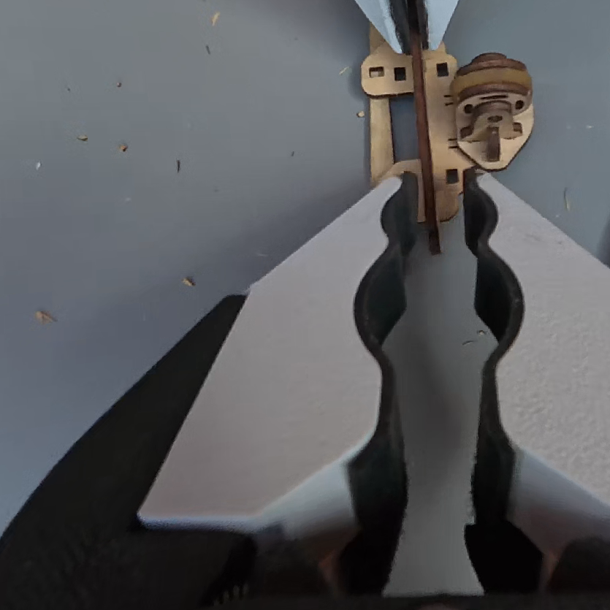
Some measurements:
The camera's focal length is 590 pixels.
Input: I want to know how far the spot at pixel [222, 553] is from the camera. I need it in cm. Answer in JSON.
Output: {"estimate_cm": 6.9}
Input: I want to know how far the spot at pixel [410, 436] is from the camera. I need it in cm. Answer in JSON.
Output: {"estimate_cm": 16.0}
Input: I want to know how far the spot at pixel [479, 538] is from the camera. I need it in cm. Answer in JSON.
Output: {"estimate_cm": 15.3}
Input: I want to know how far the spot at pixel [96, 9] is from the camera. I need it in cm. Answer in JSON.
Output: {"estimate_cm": 19.7}
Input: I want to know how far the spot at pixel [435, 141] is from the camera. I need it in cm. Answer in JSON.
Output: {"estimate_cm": 15.7}
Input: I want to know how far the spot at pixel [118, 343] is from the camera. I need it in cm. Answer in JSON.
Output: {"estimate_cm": 18.6}
